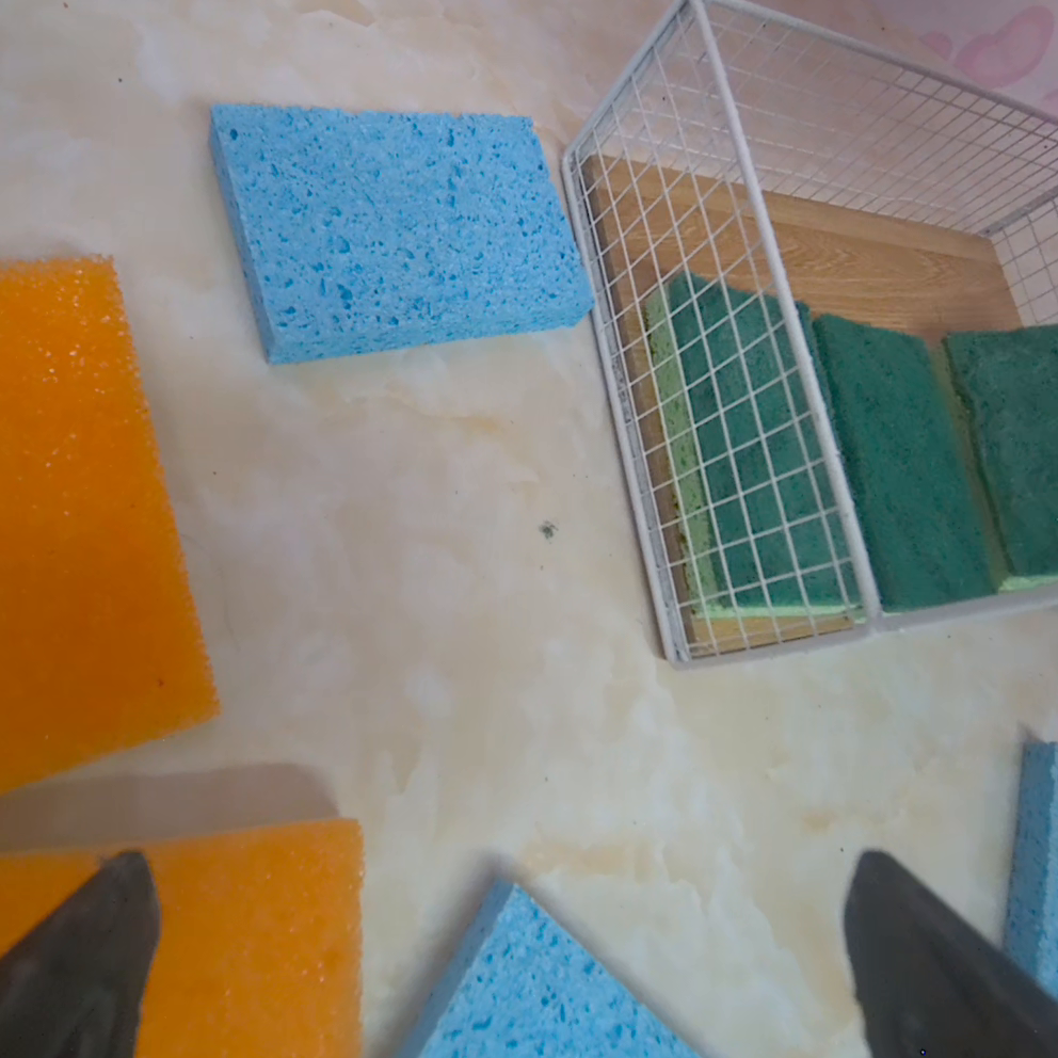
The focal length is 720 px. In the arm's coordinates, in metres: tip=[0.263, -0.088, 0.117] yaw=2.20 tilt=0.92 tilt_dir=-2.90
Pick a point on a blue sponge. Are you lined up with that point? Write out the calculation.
Blue sponge: pixel (549, 1041)
Spot straight below the gripper: (316, 846)
Error right in the image: about 0.065 m
Error up in the image: about -0.046 m
Image right, in the arm's axes = (cos(yaw), sin(yaw)) = (cos(2.20), sin(2.20)) = (-0.589, 0.808)
Image up, in the arm's axes = (-sin(yaw), cos(yaw)) = (-0.808, -0.589)
Move = error right * image right + error up * image up = 0.065 * (-0.589, 0.808) + (-0.046) * (-0.808, -0.589) = (-0.001, 0.080) m
New position = tip + move = (0.263, -0.088) + (-0.001, 0.080) = (0.262, -0.008) m
Length of the move = sqrt((-0.001)^2 + 0.080^2) = 0.080 m
Lined up (within 0.02 m)? 0.080 >= 0.02, so no
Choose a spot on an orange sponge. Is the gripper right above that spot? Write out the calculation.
Orange sponge: pixel (251, 950)
Spot straight below the gripper: (316, 846)
Error right in the image: about -0.013 m
Error up in the image: about -0.019 m
Image right, in the arm's axes = (cos(yaw), sin(yaw)) = (cos(2.20), sin(2.20)) = (-0.589, 0.808)
Image up, in the arm's axes = (-sin(yaw), cos(yaw)) = (-0.808, -0.589)
Move = error right * image right + error up * image up = -0.013 * (-0.589, 0.808) + (-0.019) * (-0.808, -0.589) = (0.023, 0.001) m
New position = tip + move = (0.263, -0.088) + (0.023, 0.001) = (0.286, -0.087) m
Length of the move = sqrt(0.023^2 + 0.001^2) = 0.023 m
Lined up (within 0.02 m)? 0.023 >= 0.02, so no
